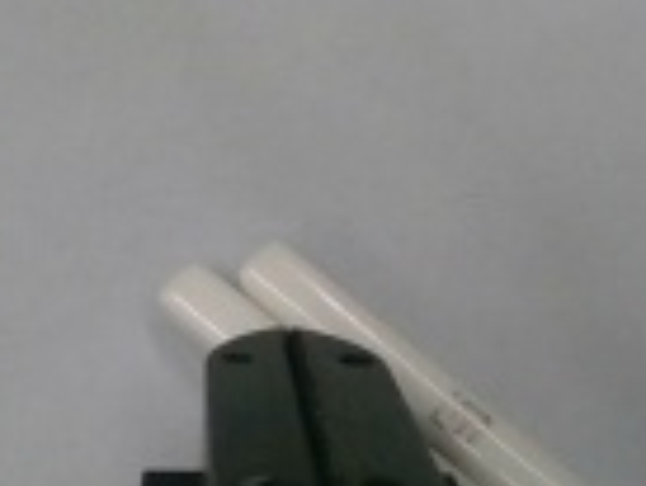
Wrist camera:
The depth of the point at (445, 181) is 13 cm.
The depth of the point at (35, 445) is 11 cm.
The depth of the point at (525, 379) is 11 cm.
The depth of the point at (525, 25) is 14 cm.
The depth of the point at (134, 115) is 13 cm.
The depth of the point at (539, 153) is 13 cm.
